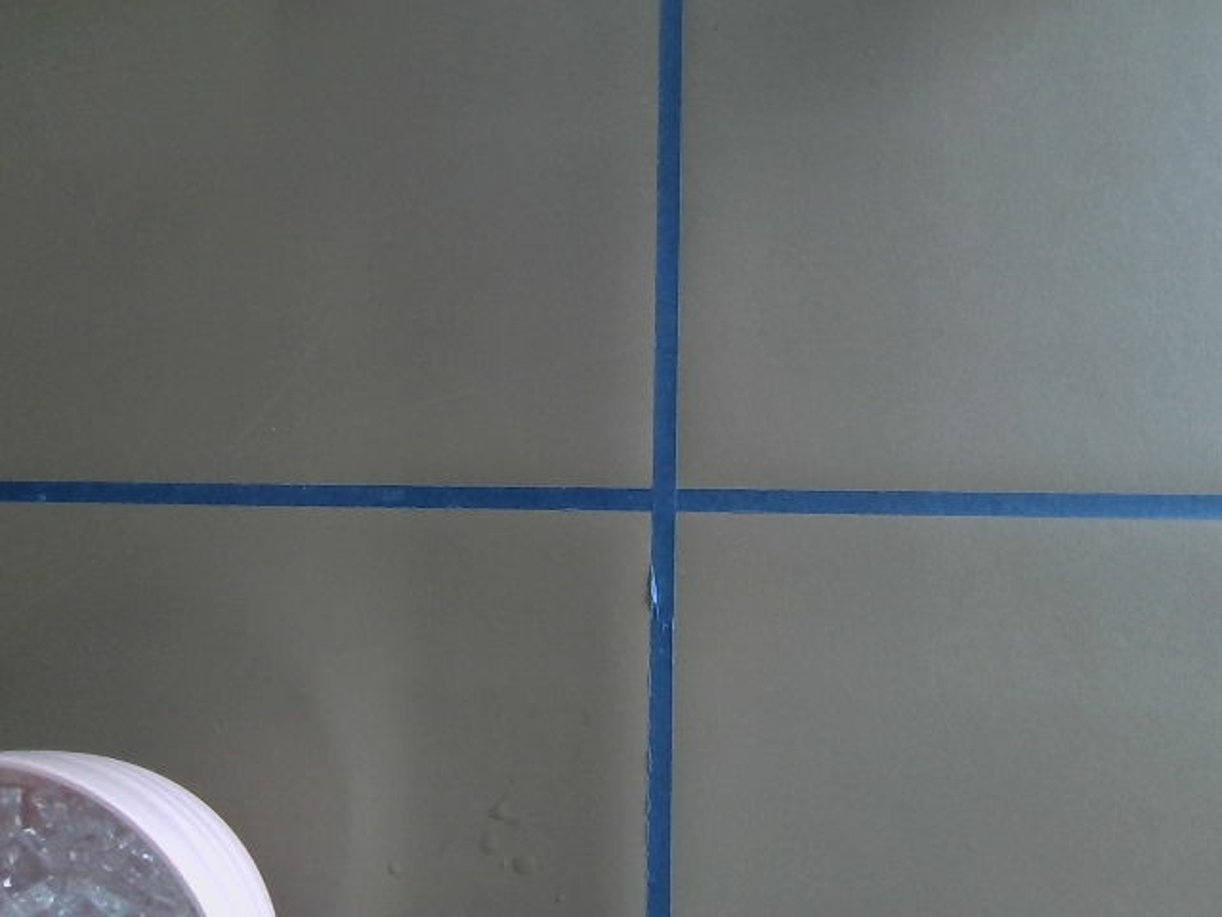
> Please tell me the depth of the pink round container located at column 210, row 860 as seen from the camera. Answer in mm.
310 mm.
